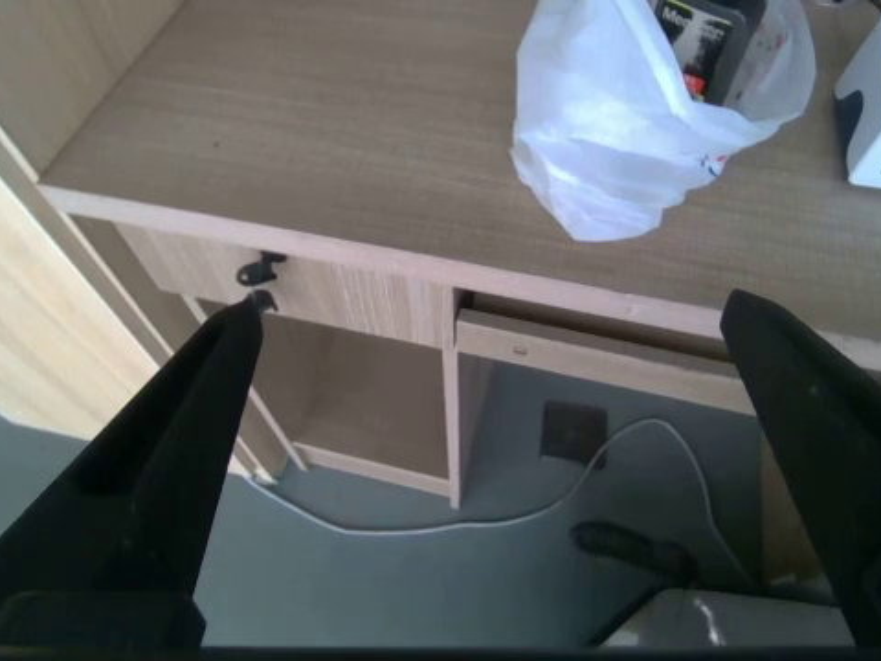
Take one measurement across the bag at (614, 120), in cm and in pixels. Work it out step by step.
True size ≈ 16.3 cm
Edges: (516, 120), (788, 120)
Apparent size = 788 - 516 = 272 px
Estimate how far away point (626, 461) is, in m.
1.015
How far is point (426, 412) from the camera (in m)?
0.948
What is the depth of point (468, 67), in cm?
49.4
